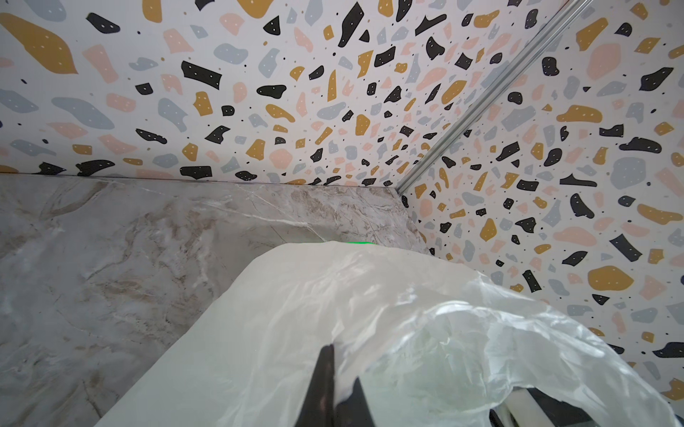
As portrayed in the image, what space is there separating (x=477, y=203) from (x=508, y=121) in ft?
0.72

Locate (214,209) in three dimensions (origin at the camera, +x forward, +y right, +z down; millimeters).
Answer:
(474, -244, -30)

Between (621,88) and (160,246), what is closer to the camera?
(160,246)

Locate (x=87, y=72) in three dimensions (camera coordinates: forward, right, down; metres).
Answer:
(0.304, -0.317, -0.183)

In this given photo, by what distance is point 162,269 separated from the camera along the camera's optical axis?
0.38 metres

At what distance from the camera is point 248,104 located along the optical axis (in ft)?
1.40

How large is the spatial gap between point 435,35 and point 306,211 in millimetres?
430

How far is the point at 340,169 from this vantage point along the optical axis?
2.252ft

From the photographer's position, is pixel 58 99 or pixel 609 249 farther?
pixel 609 249

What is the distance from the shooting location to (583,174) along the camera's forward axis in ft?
1.82

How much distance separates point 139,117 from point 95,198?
14.0 cm

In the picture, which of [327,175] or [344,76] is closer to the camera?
[344,76]

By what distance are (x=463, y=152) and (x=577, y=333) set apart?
0.68 meters

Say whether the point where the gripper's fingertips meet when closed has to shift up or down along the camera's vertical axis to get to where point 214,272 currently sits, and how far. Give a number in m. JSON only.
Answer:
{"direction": "down", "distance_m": 0.023}

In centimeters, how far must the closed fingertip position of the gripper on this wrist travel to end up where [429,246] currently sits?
82.7

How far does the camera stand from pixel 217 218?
18.36 inches

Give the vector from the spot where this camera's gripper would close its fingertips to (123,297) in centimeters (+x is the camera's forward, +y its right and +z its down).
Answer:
(24.2, -30.0, 4.3)

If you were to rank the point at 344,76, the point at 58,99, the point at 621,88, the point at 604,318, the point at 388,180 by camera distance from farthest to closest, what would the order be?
the point at 388,180 > the point at 604,318 > the point at 621,88 > the point at 344,76 > the point at 58,99

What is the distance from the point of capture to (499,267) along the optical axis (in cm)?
69.9

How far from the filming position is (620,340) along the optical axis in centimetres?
53.2

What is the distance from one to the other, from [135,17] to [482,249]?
86.4 centimetres

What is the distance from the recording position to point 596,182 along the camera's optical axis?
0.54 metres

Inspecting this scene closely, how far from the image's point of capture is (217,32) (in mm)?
326

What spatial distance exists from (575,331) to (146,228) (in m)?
0.54

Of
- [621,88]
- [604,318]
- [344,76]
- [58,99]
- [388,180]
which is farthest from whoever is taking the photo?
[388,180]

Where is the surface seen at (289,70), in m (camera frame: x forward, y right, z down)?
(0.407, -0.083, -0.246)

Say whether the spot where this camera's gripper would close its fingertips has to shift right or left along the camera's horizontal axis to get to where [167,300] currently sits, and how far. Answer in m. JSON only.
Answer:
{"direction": "left", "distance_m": 0.255}
